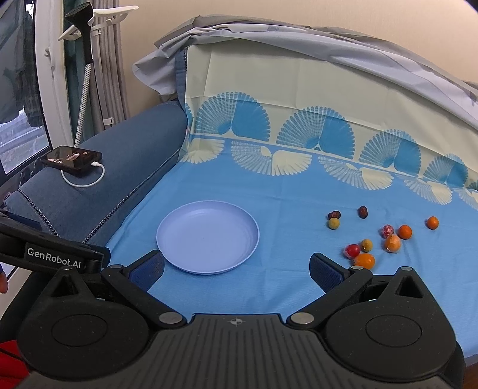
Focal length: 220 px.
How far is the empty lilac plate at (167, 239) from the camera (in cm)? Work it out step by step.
Real size ≈ 19.9 cm
Edges: (156, 241), (259, 233)
Apparent size = sqrt((259 - 156)^2 + (241 - 233)^2) = 103 px
Depth = focal length * real size / apparent size = 220 * 19.9 / 103 = 42.5 cm
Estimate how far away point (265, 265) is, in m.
0.389
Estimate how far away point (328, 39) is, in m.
0.545
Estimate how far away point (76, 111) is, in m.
0.761
